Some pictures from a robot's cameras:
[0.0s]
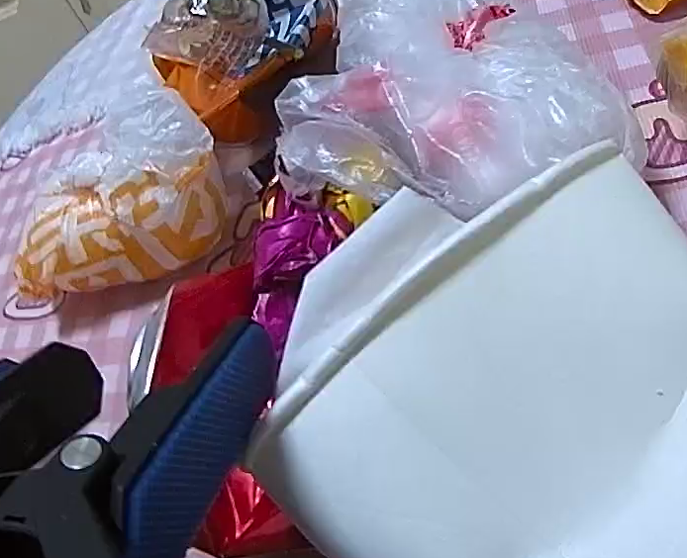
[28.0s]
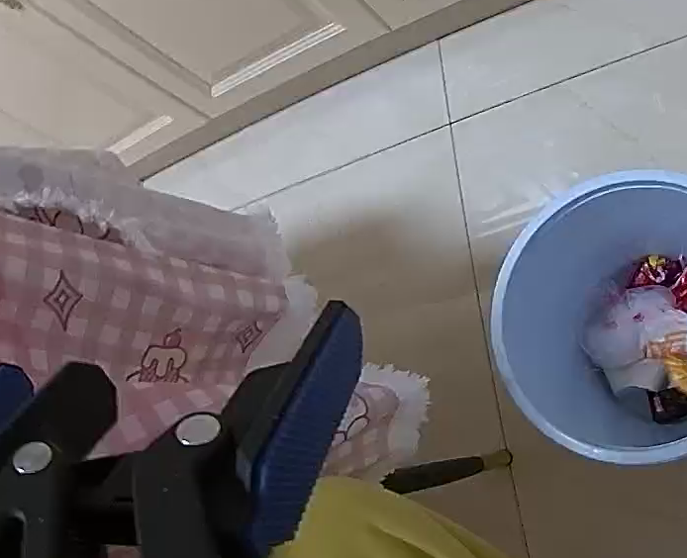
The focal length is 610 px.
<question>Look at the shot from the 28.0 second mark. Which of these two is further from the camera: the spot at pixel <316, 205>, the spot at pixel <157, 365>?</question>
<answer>spot at pixel <316, 205></answer>
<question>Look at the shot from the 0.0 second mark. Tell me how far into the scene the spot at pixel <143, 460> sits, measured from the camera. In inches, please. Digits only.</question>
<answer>3.3</answer>
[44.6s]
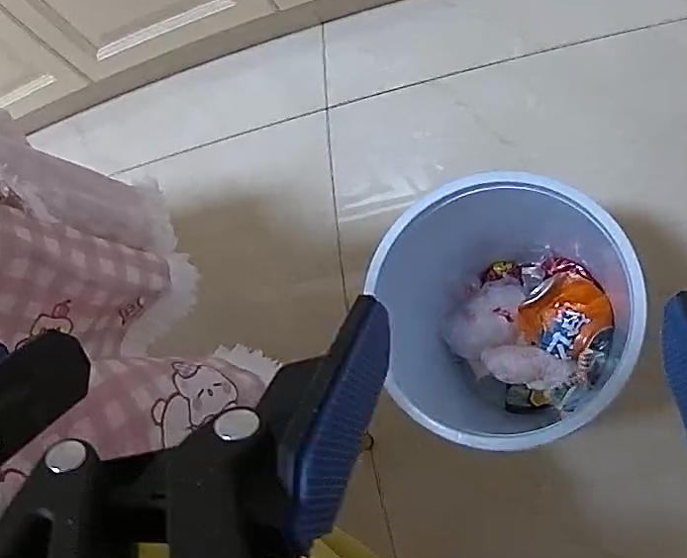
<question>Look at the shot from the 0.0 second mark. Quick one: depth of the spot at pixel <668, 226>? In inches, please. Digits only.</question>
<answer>4.2</answer>
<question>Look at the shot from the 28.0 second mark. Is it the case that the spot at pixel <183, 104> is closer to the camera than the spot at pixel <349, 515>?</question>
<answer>no</answer>
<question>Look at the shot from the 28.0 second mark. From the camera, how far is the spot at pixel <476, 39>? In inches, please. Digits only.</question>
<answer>35.7</answer>
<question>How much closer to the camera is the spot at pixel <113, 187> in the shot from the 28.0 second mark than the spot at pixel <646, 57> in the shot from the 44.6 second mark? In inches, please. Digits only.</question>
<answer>13.4</answer>
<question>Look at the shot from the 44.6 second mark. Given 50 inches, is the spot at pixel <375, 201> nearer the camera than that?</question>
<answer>yes</answer>
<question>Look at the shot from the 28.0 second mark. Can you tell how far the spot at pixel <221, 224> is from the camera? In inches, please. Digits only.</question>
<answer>18.6</answer>
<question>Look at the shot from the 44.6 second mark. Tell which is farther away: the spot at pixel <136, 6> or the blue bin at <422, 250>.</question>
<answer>spot at pixel <136, 6></answer>
